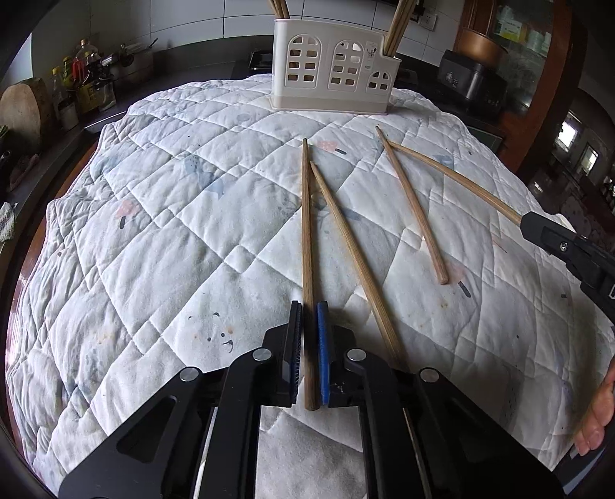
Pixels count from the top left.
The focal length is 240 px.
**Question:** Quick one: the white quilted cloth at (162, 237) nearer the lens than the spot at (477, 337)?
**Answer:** No.

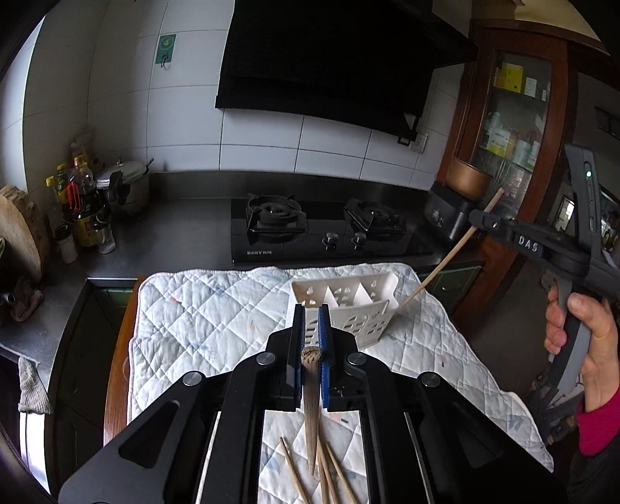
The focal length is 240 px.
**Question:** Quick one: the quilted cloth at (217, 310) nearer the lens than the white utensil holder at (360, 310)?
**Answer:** No.

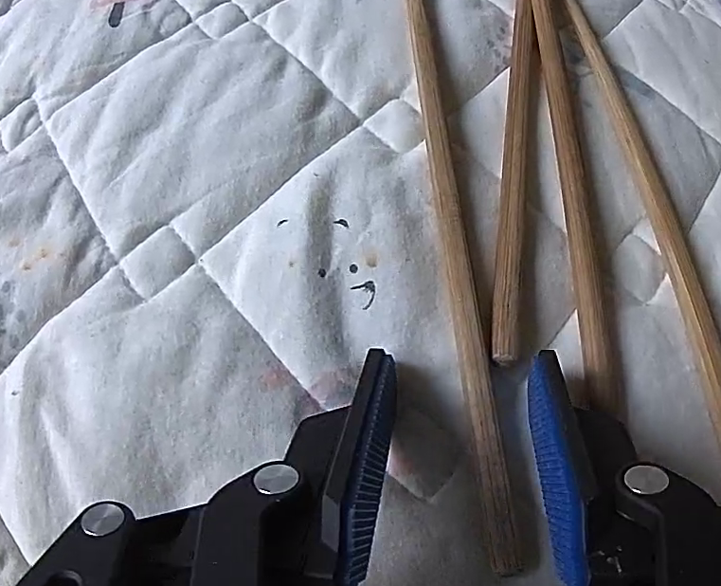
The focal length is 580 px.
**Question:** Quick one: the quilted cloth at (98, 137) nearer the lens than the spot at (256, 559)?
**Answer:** No.

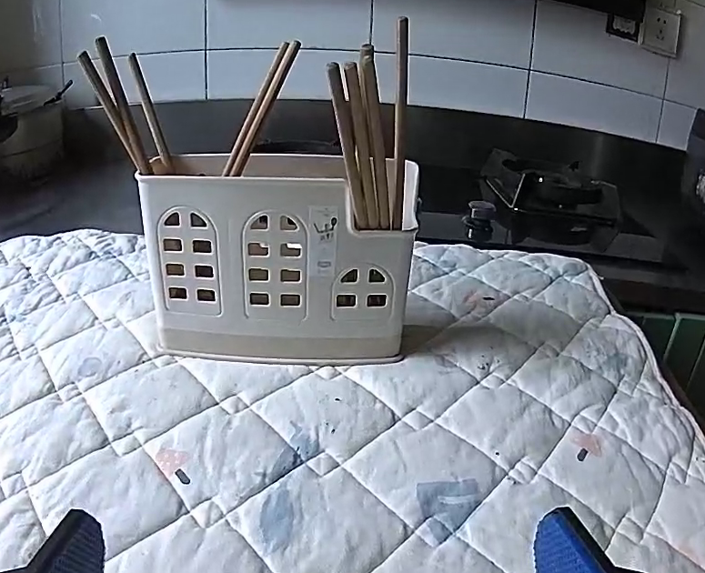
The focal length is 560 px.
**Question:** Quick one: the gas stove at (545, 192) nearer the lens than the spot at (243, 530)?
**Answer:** No.

